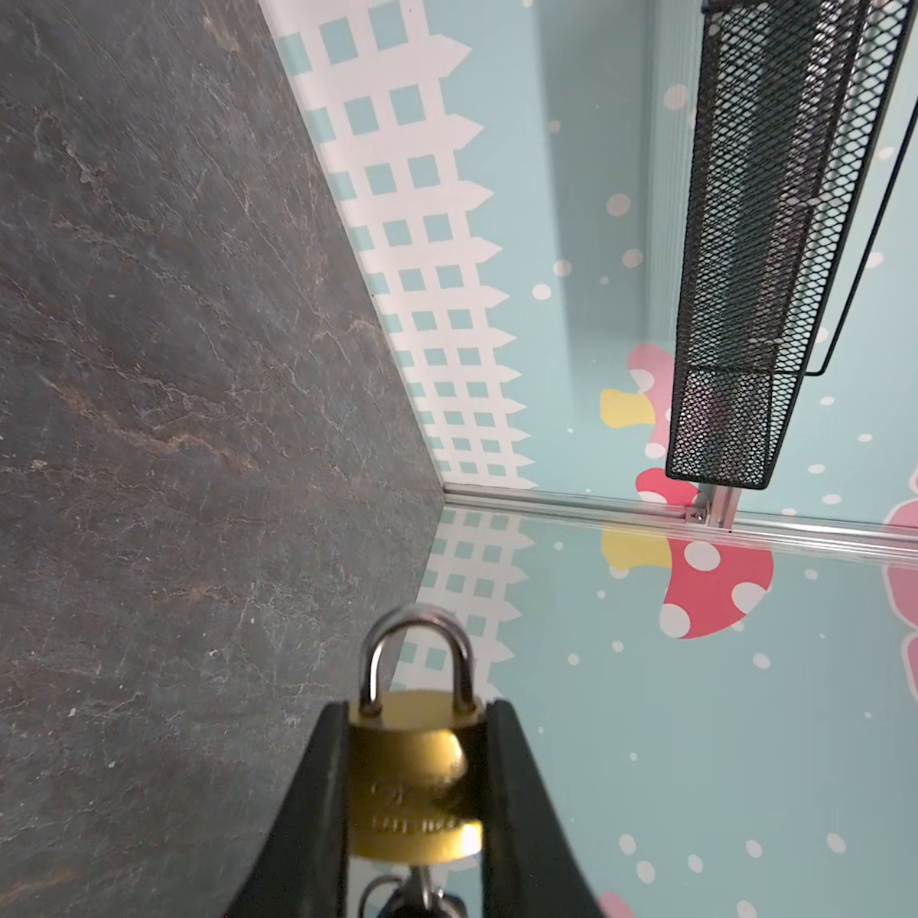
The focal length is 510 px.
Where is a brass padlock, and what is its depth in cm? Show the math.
Location: (417, 734)
Endpoints: (349, 735), (483, 735)
Apparent size = 483 - 349 = 134 px
Actual size ≈ 2.2 cm
Distance from the camera = focal length · actual size / apparent size = 510 · 2.2 / 134 = 8.4 cm
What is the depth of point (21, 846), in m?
0.291
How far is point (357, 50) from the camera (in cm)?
47.0
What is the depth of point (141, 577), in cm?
35.3
